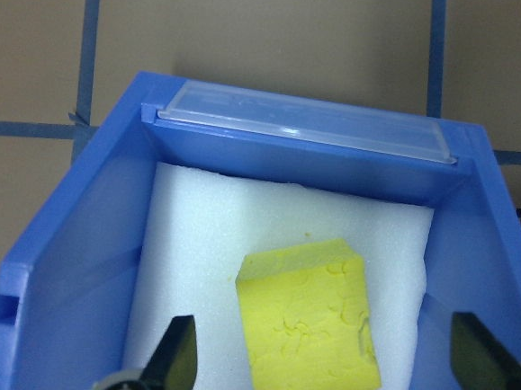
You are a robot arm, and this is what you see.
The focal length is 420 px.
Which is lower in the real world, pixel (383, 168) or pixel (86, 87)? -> pixel (86, 87)
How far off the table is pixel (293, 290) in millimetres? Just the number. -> 92
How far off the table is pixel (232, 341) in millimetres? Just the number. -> 36
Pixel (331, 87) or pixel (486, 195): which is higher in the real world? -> pixel (486, 195)
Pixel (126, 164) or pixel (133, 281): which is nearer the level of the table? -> pixel (133, 281)
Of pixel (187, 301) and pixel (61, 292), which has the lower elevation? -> pixel (187, 301)
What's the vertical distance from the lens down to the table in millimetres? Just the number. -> 284
